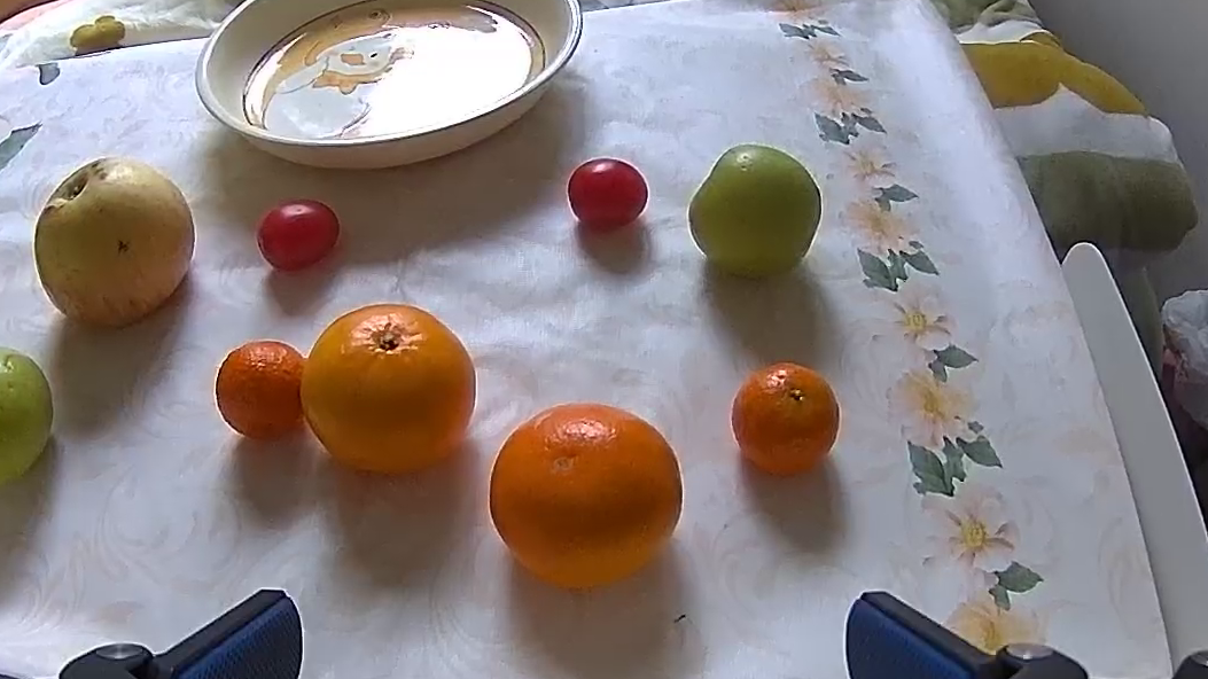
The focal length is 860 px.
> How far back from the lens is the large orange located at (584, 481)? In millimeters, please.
238
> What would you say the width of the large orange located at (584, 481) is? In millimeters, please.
56
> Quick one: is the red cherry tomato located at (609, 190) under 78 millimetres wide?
yes
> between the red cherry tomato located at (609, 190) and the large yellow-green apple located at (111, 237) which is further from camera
red cherry tomato
